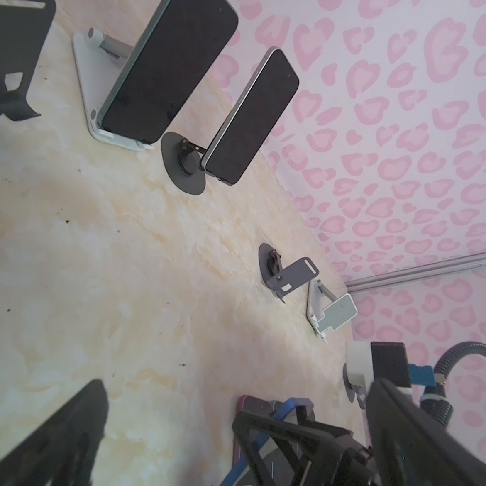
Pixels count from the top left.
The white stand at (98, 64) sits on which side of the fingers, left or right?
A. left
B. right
A

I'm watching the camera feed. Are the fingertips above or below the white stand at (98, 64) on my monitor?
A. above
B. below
B

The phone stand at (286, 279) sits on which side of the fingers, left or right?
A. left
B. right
B

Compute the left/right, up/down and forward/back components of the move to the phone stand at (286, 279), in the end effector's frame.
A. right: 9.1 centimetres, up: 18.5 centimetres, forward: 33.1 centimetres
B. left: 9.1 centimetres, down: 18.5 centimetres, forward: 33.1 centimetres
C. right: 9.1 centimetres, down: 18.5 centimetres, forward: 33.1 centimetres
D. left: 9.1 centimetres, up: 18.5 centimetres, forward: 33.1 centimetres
C

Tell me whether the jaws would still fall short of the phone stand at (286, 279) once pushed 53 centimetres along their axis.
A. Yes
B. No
B

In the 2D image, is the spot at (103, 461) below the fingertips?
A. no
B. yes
B

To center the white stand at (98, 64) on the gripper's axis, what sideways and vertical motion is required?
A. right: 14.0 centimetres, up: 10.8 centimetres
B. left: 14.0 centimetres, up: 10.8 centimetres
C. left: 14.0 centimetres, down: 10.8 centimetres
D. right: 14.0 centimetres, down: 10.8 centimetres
B

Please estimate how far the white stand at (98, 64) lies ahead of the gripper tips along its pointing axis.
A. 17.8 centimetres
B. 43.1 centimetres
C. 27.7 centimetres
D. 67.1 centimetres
C

